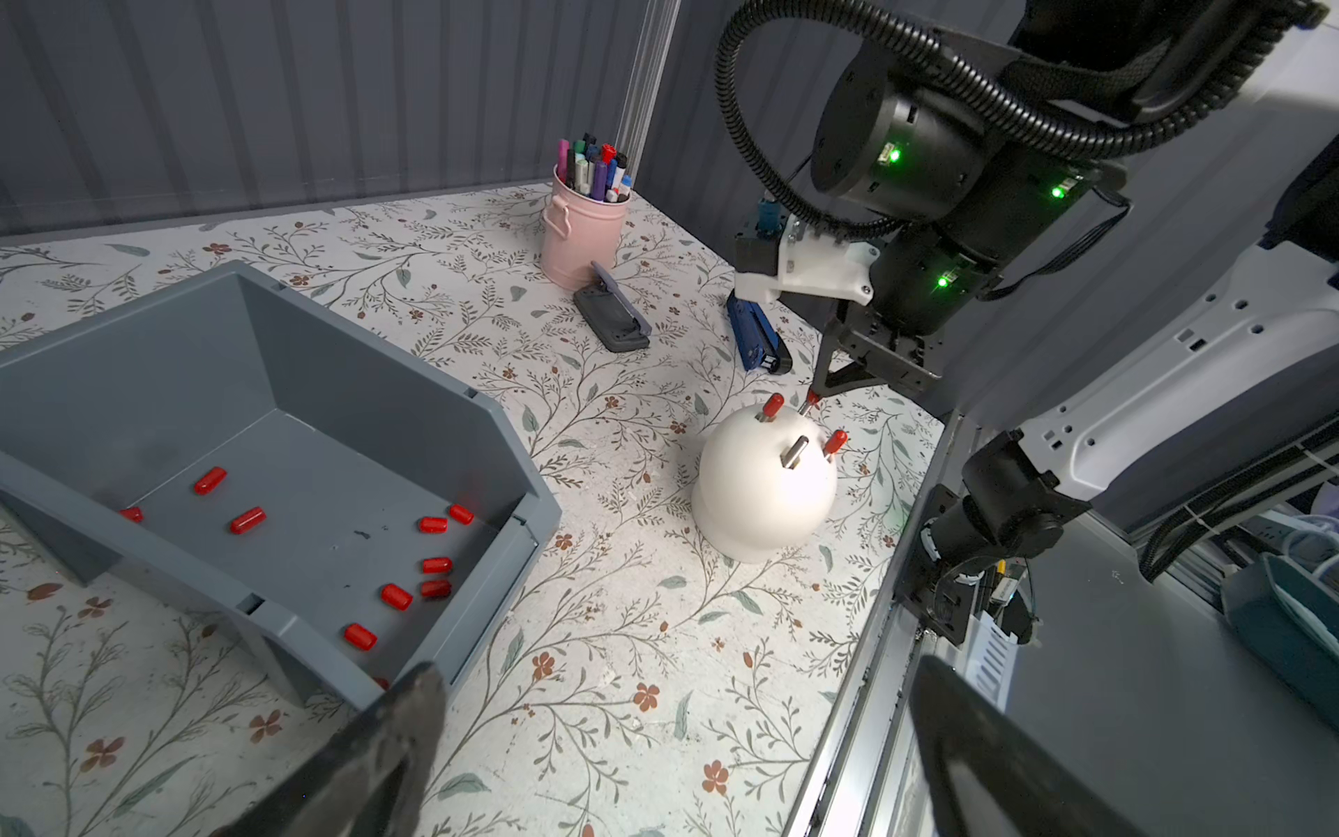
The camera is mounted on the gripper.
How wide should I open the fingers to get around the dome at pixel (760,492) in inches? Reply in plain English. Roughly 4.4 inches.
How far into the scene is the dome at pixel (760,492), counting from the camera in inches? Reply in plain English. 14.4 inches.
